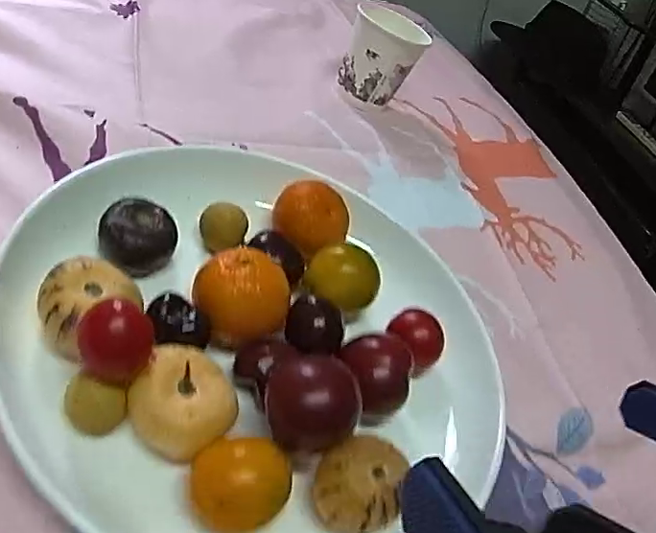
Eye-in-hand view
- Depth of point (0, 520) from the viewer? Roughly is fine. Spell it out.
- Eighteen centimetres
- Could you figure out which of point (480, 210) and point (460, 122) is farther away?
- Point (460, 122)
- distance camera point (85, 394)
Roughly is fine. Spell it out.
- Twenty-one centimetres
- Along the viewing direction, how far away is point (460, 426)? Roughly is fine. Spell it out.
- Twenty-nine centimetres
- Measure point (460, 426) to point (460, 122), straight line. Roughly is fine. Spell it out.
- Thirty-six centimetres
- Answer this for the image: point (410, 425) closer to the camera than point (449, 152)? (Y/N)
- Y
